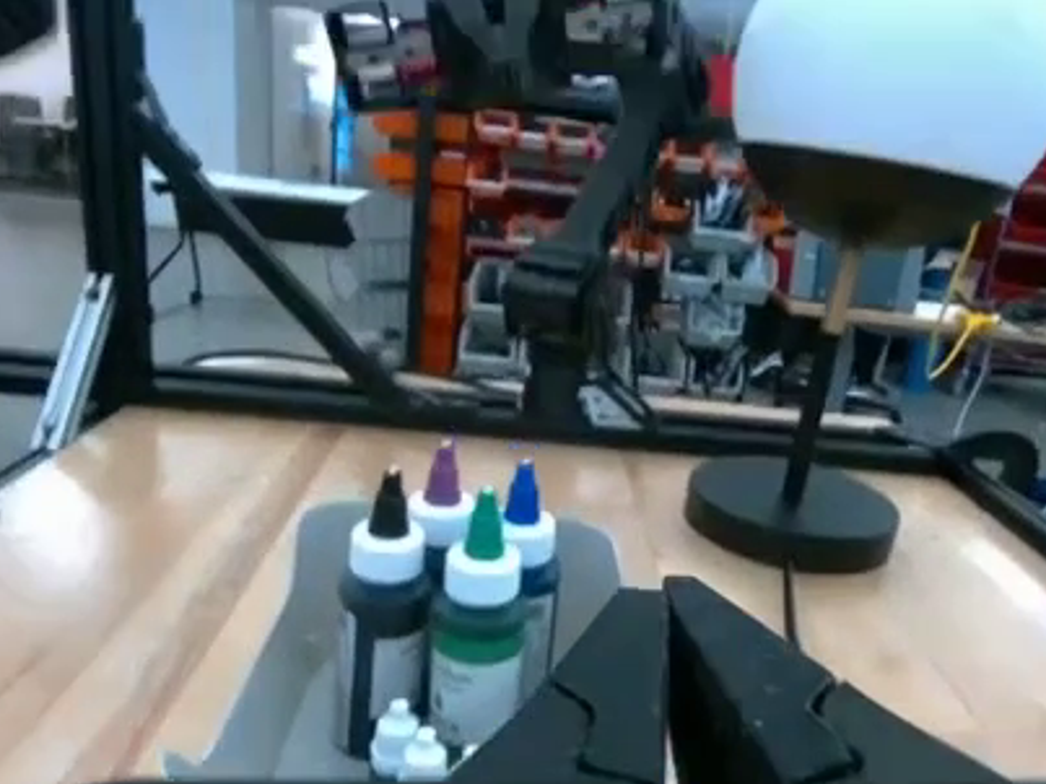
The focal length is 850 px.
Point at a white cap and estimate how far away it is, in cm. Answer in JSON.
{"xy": [388, 559], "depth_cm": 31.6}
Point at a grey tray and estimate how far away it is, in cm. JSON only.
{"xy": [273, 746], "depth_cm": 32.3}
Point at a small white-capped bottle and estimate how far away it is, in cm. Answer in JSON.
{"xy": [401, 722], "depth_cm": 30.2}
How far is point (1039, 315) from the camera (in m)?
2.512
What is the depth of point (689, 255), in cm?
227.2
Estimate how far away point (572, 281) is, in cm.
68.4
